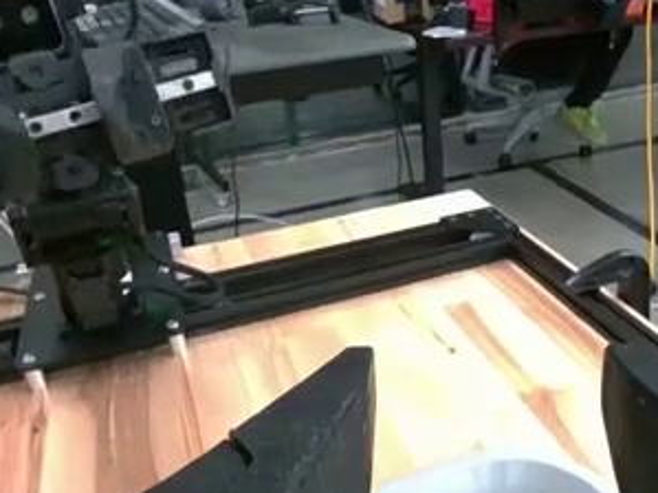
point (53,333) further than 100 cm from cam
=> No.
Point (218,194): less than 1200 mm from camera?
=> No.
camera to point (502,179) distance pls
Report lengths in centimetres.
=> 303.3
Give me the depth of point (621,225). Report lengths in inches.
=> 98.8
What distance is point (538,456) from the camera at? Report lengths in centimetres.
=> 39.5
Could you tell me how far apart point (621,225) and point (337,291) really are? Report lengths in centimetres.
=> 216.2
